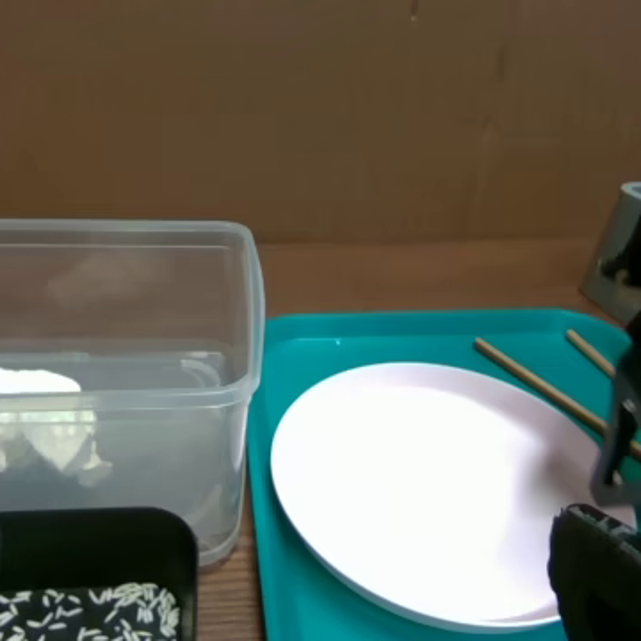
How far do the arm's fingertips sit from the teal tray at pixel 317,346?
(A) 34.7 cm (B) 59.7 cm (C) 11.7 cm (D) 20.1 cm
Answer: A
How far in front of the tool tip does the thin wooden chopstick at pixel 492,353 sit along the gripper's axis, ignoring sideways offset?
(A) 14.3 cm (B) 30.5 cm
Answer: B
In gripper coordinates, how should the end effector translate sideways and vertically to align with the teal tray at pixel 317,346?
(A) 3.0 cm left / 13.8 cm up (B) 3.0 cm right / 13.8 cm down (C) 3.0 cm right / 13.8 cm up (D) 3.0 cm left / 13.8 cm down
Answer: B
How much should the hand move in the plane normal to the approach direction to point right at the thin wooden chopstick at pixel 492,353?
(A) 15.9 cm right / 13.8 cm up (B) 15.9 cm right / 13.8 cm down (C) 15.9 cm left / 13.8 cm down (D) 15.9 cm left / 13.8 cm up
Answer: B
